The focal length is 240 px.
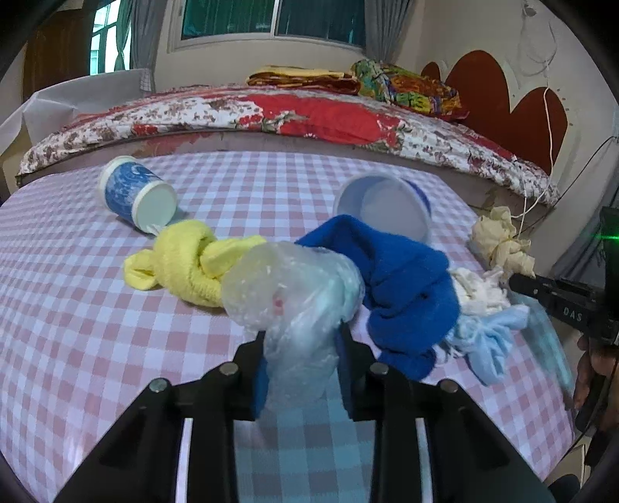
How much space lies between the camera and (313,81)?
2.678 feet

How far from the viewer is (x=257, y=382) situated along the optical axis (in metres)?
0.08

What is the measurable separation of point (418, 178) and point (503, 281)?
29.6 centimetres

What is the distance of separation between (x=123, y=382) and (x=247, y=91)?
28.99 inches

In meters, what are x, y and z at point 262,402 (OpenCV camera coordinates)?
(-0.015, 0.050, 0.075)

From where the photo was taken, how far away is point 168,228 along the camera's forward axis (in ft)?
0.49

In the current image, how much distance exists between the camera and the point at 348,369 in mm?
83

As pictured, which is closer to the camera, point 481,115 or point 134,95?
point 481,115

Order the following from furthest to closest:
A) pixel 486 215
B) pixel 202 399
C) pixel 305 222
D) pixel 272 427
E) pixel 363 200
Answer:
pixel 486 215 > pixel 305 222 > pixel 363 200 > pixel 272 427 > pixel 202 399

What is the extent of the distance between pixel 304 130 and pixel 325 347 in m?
0.40

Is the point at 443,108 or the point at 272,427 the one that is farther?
the point at 443,108

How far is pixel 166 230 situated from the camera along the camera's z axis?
0.15 meters

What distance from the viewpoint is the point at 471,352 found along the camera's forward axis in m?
0.13

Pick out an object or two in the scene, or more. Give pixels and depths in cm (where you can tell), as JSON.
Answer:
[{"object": "small blue paper cup", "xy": [135, 194], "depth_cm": 17.3}, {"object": "knotted yellow cloth", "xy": [185, 263], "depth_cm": 13.1}, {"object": "crumpled clear plastic bag", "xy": [290, 286]}, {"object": "light blue cloth", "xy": [491, 340], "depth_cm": 12.4}]

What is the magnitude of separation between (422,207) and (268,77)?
1.05 m

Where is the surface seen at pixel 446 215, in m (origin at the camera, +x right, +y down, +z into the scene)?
(0.209, -0.071, 0.295)

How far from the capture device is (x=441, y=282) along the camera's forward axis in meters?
0.12

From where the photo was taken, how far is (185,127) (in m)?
0.36
